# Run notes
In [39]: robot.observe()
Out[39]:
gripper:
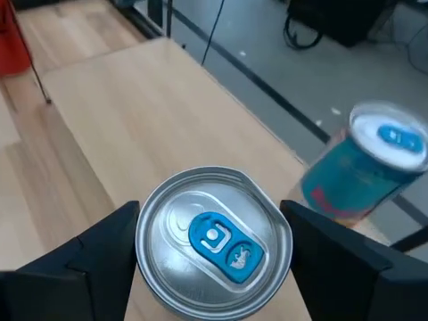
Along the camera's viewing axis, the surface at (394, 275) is 59 mm out.
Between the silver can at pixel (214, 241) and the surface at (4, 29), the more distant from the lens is the surface at (4, 29).
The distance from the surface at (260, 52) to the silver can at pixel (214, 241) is 2165 mm.
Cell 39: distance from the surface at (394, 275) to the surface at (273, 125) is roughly 1634 mm
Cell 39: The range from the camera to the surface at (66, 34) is 495 mm.
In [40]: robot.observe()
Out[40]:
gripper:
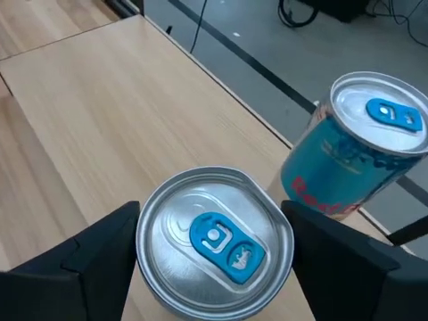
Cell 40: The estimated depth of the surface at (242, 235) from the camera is 93 mm.
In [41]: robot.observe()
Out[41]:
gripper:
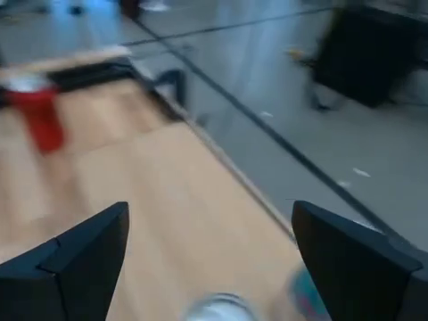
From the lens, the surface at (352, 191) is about 1655 mm away.
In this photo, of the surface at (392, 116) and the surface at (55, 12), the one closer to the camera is the surface at (392, 116).
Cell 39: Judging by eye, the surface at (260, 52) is 2084 mm from the camera.
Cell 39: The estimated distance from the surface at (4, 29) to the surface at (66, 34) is 147 mm.
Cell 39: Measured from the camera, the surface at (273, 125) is 1651 mm away.
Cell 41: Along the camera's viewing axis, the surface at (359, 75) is 2266 mm out.
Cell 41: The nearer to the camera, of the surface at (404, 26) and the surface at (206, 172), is the surface at (206, 172).
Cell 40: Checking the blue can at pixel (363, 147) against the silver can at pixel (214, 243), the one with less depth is the silver can.
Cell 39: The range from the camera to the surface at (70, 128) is 317 mm.
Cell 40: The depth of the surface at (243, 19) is 2066 mm.
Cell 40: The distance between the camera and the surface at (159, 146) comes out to 285 mm.
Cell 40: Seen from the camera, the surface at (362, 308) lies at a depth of 68 mm.
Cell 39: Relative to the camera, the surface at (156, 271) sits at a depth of 87 mm.
